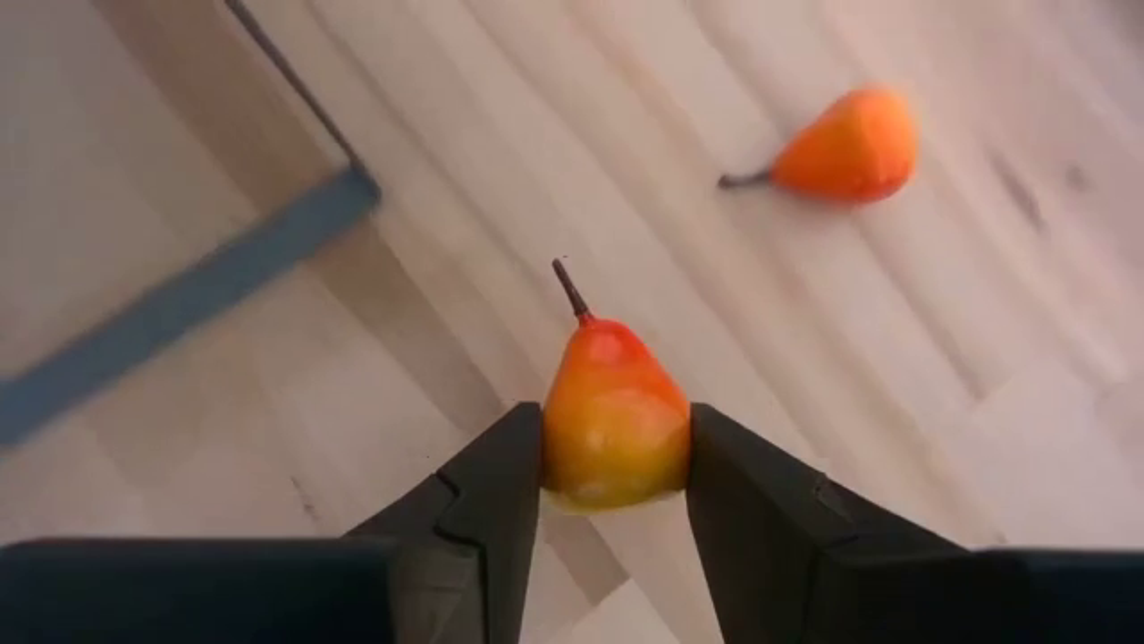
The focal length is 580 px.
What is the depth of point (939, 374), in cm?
17.1
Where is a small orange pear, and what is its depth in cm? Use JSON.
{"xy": [614, 415], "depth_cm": 10.3}
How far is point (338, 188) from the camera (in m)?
0.165
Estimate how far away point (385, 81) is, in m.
0.170
